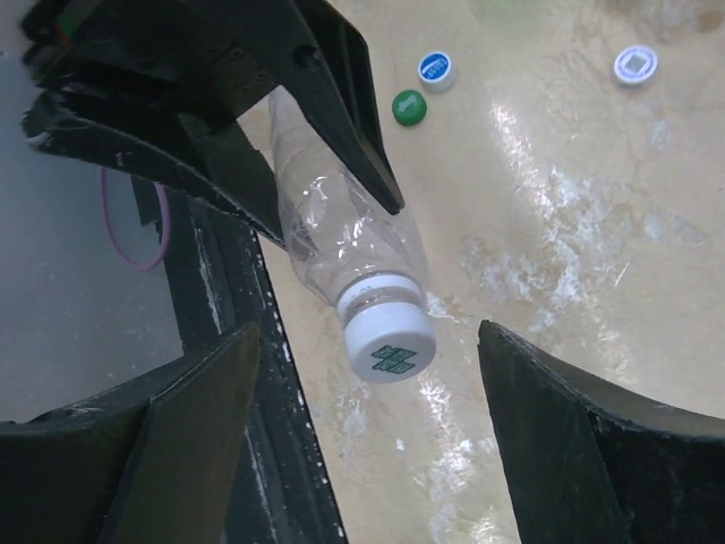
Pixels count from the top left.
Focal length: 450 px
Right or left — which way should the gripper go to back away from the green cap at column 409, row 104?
left

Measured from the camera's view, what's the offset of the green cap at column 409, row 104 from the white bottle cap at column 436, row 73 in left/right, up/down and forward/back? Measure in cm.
left: 2.3 / down: 2.5 / forward: 0.6

